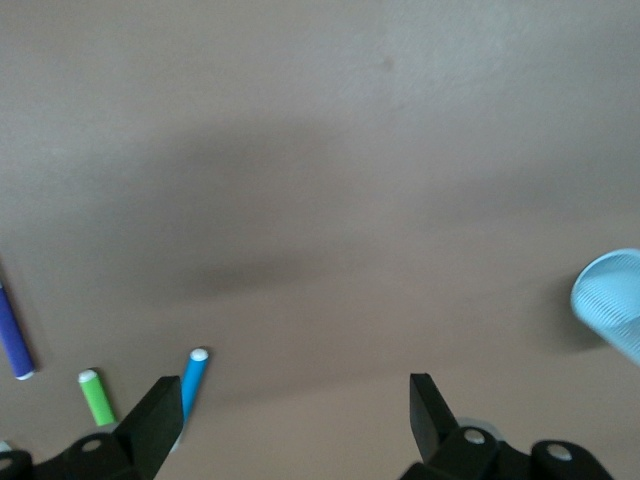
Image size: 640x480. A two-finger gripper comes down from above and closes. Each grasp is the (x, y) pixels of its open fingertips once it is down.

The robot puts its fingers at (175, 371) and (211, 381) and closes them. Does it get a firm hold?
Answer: Yes

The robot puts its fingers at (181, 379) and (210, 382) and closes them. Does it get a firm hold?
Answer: Yes

